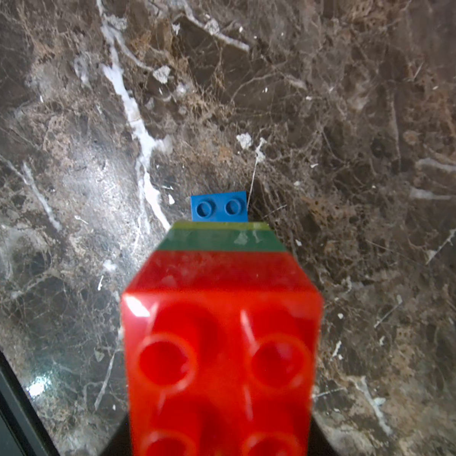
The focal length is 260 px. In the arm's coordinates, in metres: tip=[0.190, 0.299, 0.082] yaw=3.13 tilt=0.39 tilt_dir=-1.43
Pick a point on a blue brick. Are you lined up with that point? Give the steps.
Blue brick: at (220, 206)
Going straight down, the gripper lands at: (227, 299)
Error right in the picture ≈ -0.004 m
Error up in the picture ≈ 0.058 m
Picture right, in the arm's axes = (cos(yaw), sin(yaw)) = (cos(3.13), sin(3.13)) = (-1.000, 0.012)
Picture up, in the arm's axes = (-sin(yaw), cos(yaw)) = (-0.012, -1.000)
Move = error right × picture right + error up × picture up = -0.004 × (-1.000, 0.012) + 0.058 × (-0.012, -1.000) = (0.003, -0.058) m
Goal = tip + move = (0.190, 0.299) + (0.003, -0.058) = (0.193, 0.241) m
Length of the move = √(0.003² + (-0.058)²) = 0.058 m
Lined up (within 0.02 m)? 0.058 ≥ 0.02, so no
